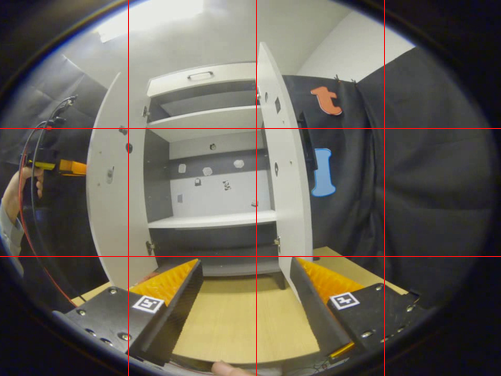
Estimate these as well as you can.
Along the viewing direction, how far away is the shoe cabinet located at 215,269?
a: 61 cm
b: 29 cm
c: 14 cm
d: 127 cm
a: 61 cm

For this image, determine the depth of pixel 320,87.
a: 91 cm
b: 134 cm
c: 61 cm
a: 91 cm

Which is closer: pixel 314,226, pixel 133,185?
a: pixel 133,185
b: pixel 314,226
a: pixel 133,185

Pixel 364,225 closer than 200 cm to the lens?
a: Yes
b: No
a: Yes

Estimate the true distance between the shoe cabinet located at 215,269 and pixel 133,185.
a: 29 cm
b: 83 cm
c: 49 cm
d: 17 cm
c: 49 cm

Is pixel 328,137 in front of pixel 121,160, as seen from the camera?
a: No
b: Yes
a: No

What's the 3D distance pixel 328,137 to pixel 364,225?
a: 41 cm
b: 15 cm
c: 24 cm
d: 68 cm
d: 68 cm

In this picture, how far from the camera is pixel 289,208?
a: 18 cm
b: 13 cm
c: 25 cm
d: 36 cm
d: 36 cm

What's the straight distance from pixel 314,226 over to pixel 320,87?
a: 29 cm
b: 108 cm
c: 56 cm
b: 108 cm

